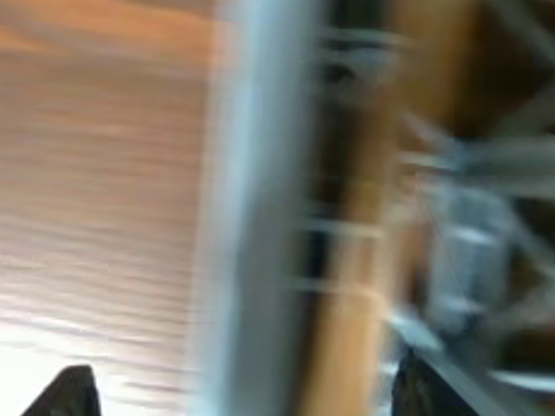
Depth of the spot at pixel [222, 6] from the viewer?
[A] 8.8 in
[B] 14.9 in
[A]
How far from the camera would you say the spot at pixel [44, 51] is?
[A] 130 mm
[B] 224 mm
[B]
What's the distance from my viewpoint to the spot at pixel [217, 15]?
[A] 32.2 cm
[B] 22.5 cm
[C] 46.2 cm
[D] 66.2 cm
[B]
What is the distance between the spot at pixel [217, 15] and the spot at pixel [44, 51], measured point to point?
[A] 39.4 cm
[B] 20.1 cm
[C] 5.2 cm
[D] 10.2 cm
[C]
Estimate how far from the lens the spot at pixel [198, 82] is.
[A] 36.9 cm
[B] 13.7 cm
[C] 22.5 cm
[C]
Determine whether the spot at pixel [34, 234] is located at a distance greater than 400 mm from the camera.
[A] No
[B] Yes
[A]
